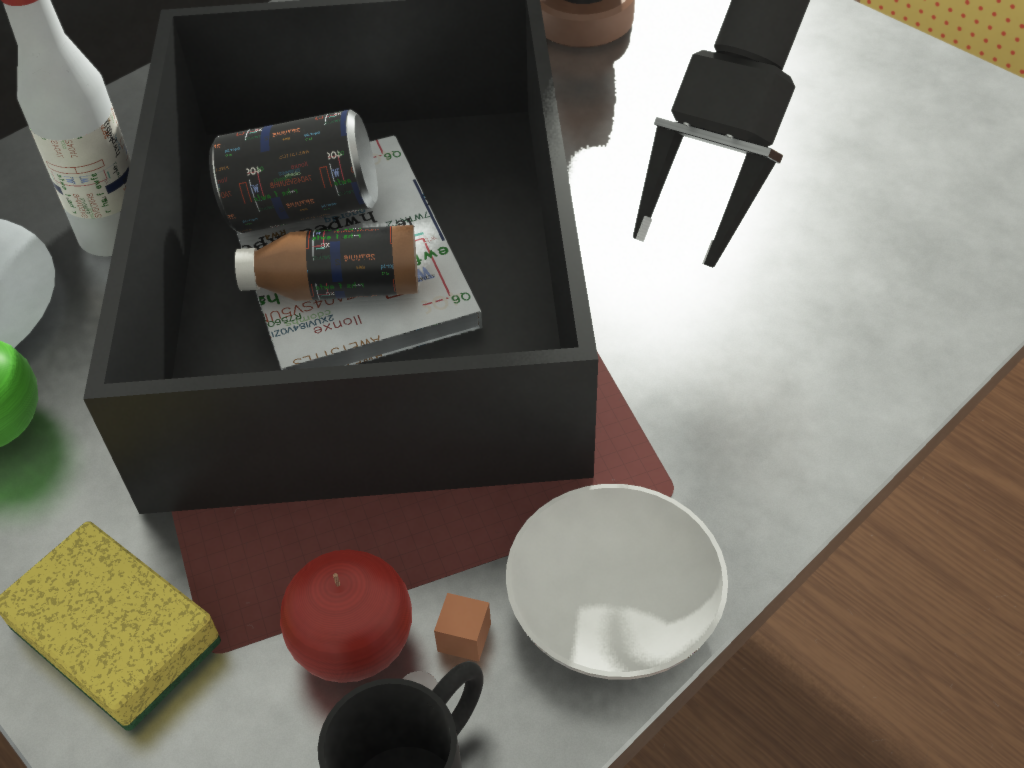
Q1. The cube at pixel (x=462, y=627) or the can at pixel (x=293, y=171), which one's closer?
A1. The cube, it seems.

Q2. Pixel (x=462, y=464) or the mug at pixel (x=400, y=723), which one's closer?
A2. The mug at pixel (x=400, y=723), it seems.

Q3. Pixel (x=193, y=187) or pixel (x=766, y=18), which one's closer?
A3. Pixel (x=766, y=18), it seems.

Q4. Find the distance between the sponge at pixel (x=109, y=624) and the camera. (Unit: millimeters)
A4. Roughly 695 millimeters from the viewpoint.

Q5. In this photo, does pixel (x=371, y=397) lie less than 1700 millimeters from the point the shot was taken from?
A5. yes

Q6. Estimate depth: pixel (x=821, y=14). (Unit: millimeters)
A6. Roughly 1123 millimeters.

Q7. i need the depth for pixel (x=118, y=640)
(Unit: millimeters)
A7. It's about 688 millimeters away.

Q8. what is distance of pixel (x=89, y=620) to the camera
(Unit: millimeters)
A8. Close to 697 millimeters.

